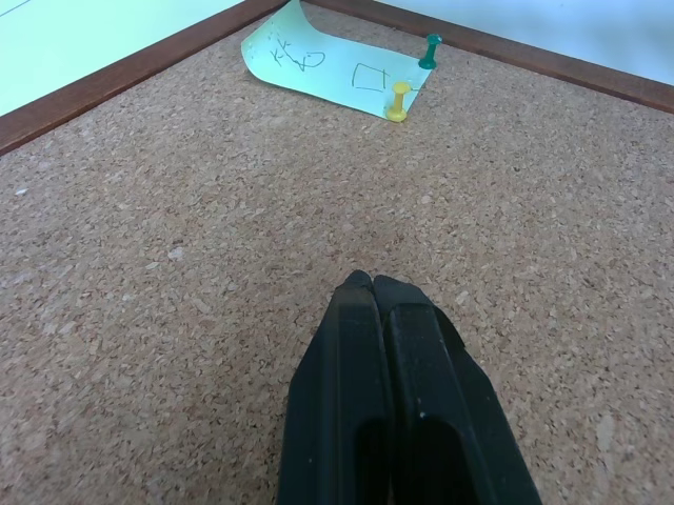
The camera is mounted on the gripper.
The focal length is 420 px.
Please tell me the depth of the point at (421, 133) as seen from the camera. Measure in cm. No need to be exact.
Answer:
That's 15 cm.
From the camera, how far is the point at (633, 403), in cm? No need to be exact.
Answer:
Looks like 9 cm.
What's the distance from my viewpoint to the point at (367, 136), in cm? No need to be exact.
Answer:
I'd say 15 cm.
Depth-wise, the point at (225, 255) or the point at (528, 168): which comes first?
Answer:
the point at (225, 255)
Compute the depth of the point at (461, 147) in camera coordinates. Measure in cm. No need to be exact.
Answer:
I'd estimate 15 cm.
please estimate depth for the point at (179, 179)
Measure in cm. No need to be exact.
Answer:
Somewhere near 13 cm.
